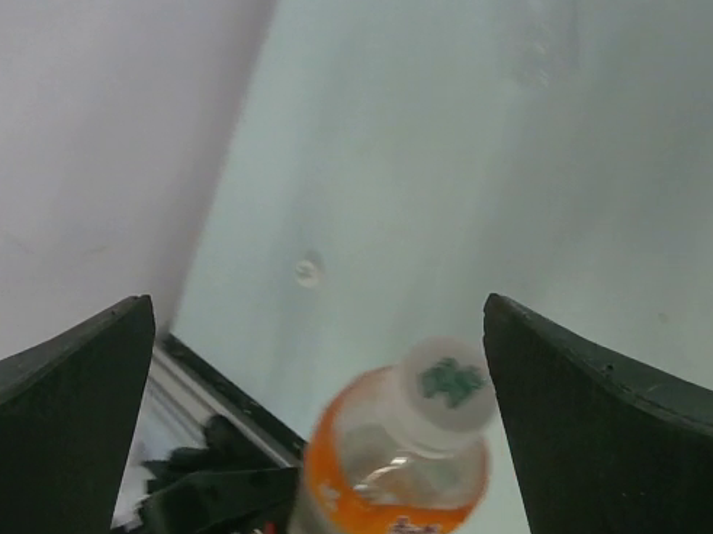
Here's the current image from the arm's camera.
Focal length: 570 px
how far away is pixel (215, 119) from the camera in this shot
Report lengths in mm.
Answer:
~821 mm.
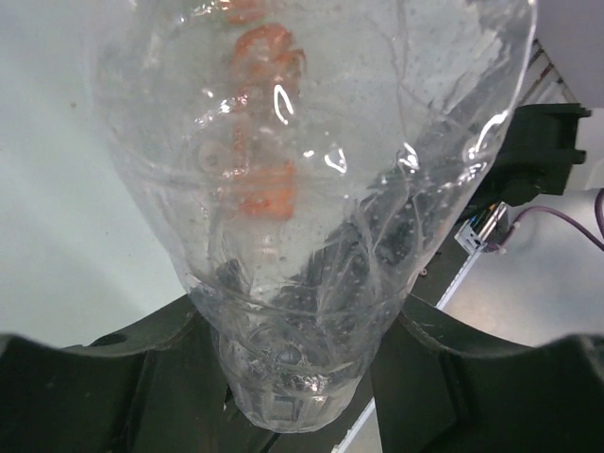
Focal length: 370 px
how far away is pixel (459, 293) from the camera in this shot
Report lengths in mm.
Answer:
~454 mm.
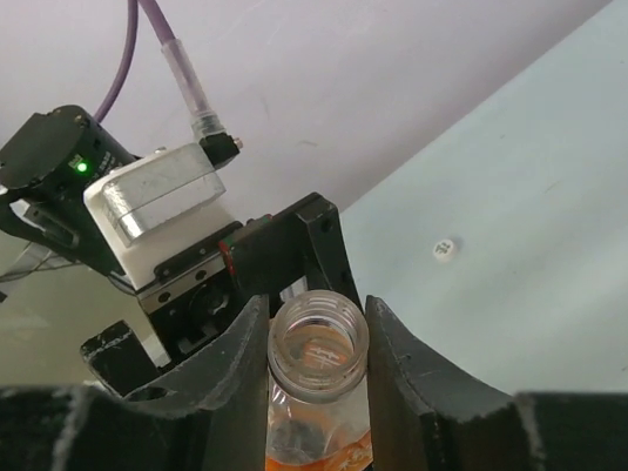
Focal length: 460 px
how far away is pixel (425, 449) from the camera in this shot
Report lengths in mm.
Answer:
~60 mm.
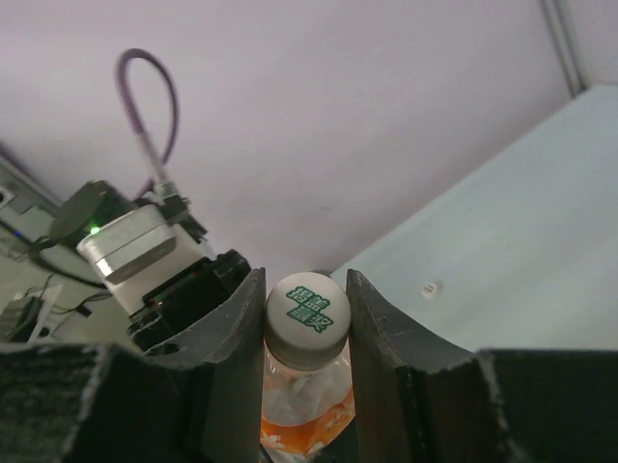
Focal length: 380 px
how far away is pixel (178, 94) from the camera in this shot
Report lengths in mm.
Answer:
~723 mm.
